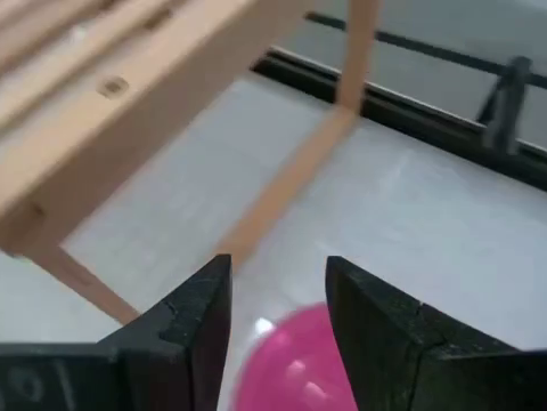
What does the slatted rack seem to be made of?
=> Light-coloured wood
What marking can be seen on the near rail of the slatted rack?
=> A small round spot
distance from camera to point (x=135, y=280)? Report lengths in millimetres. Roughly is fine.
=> About 260 mm.
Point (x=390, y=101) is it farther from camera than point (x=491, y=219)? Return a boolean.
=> true
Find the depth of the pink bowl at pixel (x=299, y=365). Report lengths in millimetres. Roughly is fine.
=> Maybe 230 mm.
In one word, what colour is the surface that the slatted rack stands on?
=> White
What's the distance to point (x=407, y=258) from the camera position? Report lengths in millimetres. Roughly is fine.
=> Roughly 272 mm.
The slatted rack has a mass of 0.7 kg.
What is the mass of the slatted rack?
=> The slatted rack has a mass of 0.7 kg.
